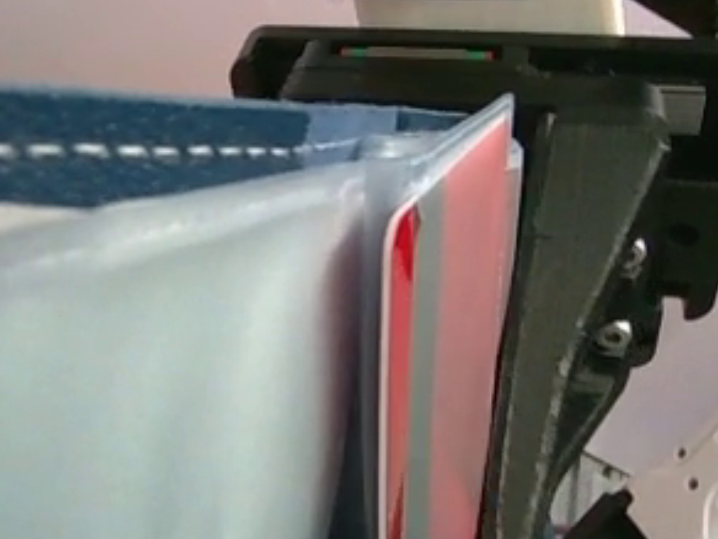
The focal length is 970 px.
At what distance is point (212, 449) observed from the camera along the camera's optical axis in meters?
0.074

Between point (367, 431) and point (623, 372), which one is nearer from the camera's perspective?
point (367, 431)

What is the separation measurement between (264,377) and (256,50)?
119 mm

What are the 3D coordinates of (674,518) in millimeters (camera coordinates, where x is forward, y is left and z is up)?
(477, -158, -124)

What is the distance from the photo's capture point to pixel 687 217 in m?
0.191

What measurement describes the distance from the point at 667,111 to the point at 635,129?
2.4cm

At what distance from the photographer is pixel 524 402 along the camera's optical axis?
0.141 metres

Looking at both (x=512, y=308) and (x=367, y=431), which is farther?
(x=512, y=308)

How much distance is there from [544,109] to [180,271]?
10.9cm

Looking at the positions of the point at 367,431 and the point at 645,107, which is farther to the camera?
the point at 645,107

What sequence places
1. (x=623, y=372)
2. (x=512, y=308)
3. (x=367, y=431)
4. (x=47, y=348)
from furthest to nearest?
(x=623, y=372)
(x=512, y=308)
(x=367, y=431)
(x=47, y=348)

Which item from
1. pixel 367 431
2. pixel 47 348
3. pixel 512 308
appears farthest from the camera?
pixel 512 308

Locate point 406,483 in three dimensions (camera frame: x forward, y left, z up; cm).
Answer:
(10.2, -0.5, -2.3)

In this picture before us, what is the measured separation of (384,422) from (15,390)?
0.154ft

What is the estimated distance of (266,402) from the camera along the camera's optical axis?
8.0cm

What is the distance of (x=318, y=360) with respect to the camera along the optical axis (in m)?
0.088

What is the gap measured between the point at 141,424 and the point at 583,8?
13.7 cm

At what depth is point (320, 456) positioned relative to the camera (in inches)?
3.53

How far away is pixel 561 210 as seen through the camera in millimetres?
153

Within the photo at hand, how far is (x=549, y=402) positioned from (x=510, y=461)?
11mm

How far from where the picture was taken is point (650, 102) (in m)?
0.163

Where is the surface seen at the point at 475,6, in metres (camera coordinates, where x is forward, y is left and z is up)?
(0.177, -0.022, 0.048)

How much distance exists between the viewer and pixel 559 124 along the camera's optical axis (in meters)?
0.159
